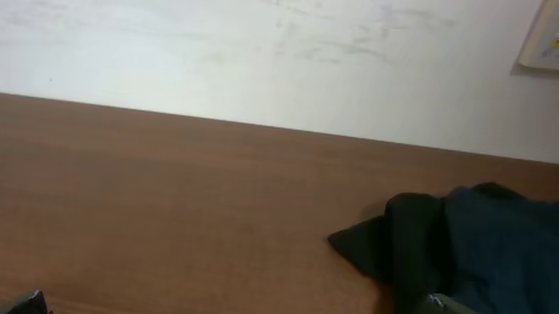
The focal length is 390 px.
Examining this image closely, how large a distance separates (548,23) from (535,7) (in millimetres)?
27

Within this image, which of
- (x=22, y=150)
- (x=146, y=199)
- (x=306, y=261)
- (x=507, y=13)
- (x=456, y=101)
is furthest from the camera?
(x=456, y=101)

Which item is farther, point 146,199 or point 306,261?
point 146,199

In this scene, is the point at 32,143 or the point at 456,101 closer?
the point at 32,143

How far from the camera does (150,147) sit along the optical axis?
0.51 meters

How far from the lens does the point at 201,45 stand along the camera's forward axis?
57.7 centimetres

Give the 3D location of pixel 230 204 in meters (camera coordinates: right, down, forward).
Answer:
(-0.054, 0.052, 0.431)

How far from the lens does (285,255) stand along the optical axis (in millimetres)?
372

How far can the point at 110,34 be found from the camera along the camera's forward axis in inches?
22.25

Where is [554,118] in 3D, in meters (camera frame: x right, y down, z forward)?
(0.406, -0.057, 0.635)

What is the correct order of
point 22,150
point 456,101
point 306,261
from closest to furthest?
1. point 306,261
2. point 22,150
3. point 456,101

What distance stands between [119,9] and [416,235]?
0.49 m

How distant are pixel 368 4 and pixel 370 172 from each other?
9.03 inches

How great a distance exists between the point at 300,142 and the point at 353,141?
0.09 meters

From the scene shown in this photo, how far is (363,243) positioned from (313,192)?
0.353 feet

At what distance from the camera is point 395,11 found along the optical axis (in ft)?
1.84

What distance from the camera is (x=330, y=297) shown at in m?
0.33

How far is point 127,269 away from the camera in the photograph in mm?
320

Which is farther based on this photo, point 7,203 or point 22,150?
point 22,150

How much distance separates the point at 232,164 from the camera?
0.51 meters

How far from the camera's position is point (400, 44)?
1.912 feet

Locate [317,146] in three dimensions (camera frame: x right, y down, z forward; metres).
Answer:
(0.054, -0.016, 0.594)

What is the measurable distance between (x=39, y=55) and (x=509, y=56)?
69.2 cm
